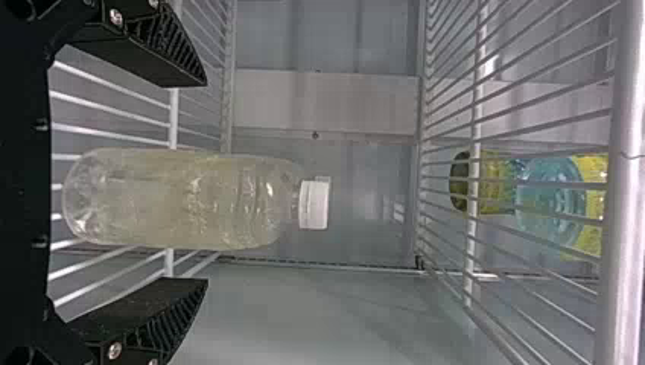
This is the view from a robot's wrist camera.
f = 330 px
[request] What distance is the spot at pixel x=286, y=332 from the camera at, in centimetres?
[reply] 27.2 cm
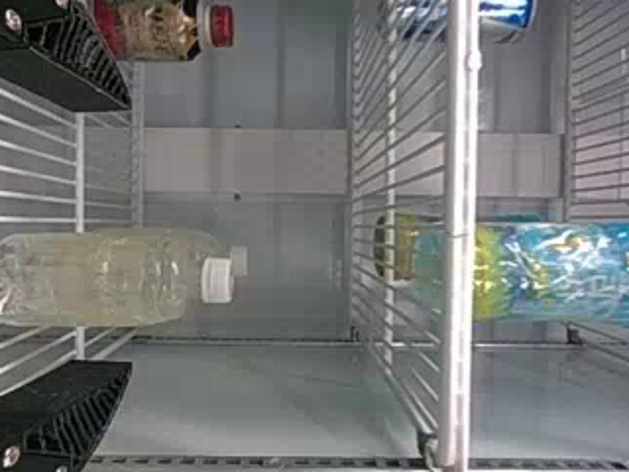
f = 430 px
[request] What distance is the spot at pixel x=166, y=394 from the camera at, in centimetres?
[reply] 37.2 cm
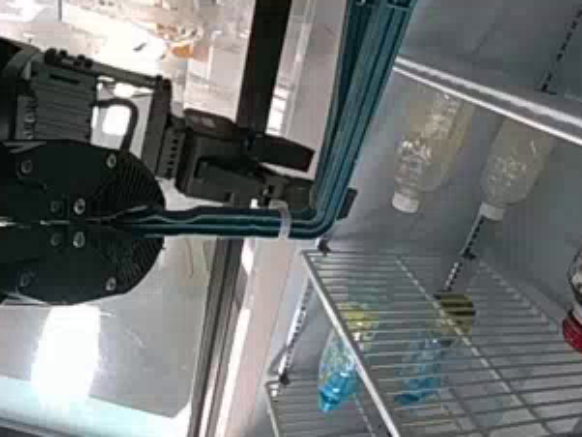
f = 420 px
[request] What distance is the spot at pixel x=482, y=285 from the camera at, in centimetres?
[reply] 72.0 cm
